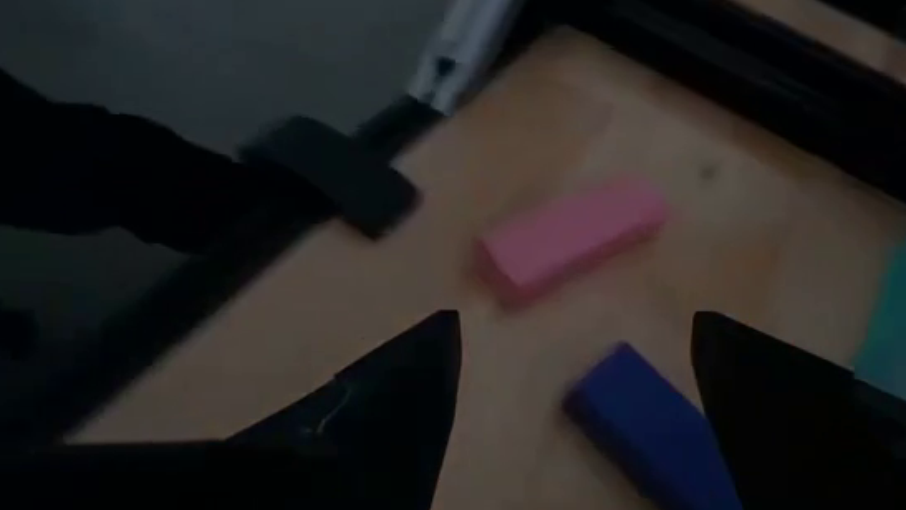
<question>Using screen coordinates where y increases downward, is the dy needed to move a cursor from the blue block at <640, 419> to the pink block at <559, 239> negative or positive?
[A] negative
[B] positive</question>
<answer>A</answer>
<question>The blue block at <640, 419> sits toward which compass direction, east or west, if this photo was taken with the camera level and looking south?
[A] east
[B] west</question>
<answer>B</answer>
